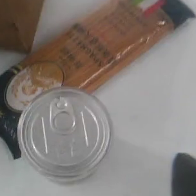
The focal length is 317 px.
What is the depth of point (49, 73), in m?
0.385
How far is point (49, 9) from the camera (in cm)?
43.7
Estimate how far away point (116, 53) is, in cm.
39.1
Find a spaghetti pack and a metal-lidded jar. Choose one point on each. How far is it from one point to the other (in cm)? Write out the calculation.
Spaghetti pack: pixel (98, 45), depth ≈ 39.6 cm
Metal-lidded jar: pixel (64, 130), depth ≈ 25.5 cm
Offset in the image plane ≈ 10.3 cm
Depth offset = 39.6 − 25.5 = 14.1 cm
Distance = √(offset in the image plane² + depth offset²) = √(10.3² + 14.1²) = 17.5 cm
